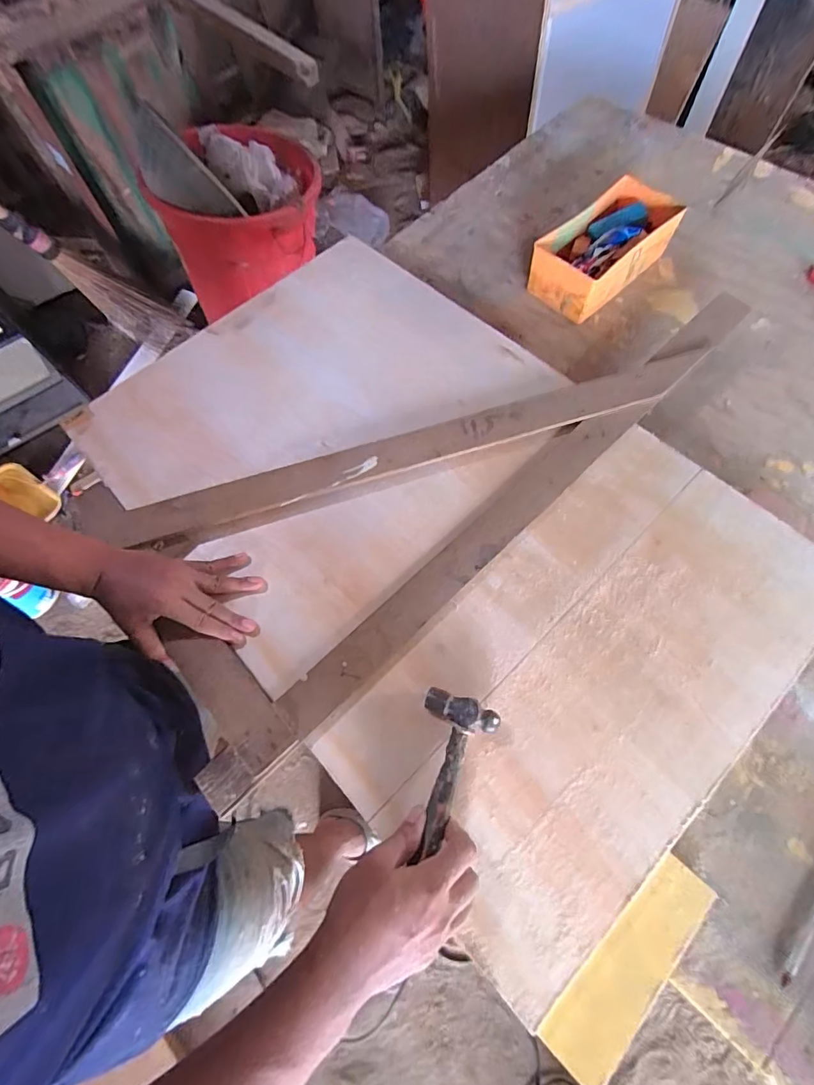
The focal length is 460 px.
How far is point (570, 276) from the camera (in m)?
0.715
